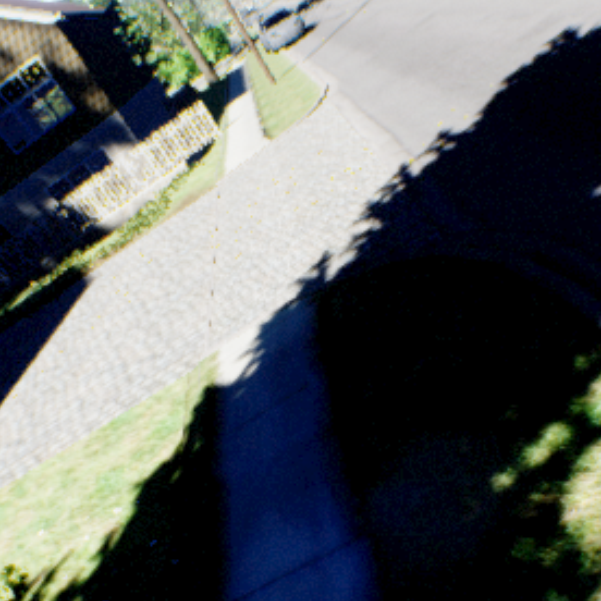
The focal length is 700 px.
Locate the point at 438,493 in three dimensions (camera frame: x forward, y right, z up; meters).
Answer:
(4.22, 0.86, -1.22)

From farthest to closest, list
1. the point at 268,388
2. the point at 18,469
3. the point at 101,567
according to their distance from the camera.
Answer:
1. the point at 18,469
2. the point at 268,388
3. the point at 101,567

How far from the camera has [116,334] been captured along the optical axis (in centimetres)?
1199

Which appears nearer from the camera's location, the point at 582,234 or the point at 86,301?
the point at 582,234

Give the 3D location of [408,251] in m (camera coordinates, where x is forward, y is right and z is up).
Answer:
(7.83, 1.17, 0.48)

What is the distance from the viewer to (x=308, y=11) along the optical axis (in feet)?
169

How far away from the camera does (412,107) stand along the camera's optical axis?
13.0m

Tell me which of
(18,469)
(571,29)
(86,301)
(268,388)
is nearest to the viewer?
(268,388)

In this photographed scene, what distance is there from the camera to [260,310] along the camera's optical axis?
882 centimetres

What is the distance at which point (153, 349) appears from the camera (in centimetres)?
1015

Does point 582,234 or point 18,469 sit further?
point 18,469

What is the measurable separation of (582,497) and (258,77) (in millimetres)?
31967

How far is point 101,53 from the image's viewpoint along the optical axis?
98.6 ft

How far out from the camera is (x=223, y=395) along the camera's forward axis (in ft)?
23.7

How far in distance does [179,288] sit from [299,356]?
18.2 feet

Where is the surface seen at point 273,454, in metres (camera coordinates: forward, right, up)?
(5.69, -0.23, -1.31)

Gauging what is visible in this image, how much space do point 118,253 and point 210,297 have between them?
8.36 metres

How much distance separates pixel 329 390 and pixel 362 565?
2161 mm

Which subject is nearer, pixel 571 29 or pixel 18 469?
pixel 18 469

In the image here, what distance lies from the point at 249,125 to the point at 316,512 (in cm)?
1918

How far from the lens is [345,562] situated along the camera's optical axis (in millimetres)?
4145

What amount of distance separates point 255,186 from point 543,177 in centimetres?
839

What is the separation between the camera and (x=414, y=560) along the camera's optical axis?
3.84 m
